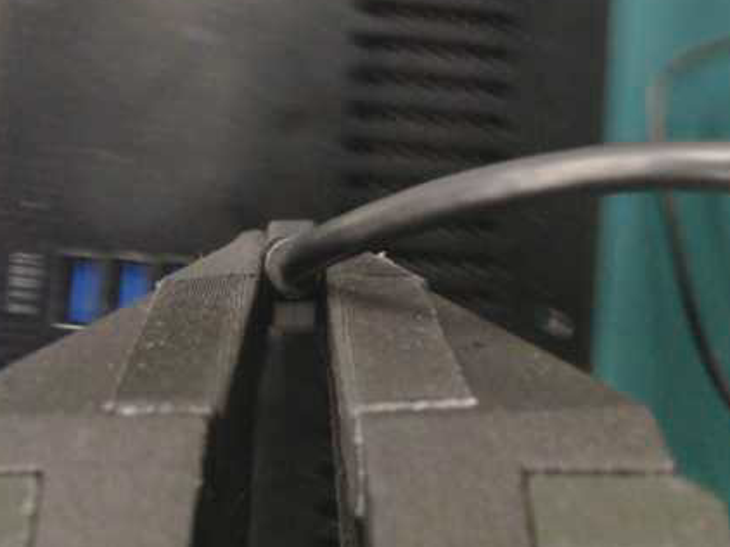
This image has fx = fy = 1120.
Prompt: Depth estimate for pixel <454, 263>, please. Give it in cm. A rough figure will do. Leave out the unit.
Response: 21

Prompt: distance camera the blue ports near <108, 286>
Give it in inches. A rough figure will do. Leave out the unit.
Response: 8

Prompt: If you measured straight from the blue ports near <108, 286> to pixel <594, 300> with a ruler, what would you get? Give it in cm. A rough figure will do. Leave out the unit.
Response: 9

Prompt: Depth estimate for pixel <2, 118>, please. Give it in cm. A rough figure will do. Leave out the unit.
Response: 20

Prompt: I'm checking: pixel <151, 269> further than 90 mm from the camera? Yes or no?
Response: Yes

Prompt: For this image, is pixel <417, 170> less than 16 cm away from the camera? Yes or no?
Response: No

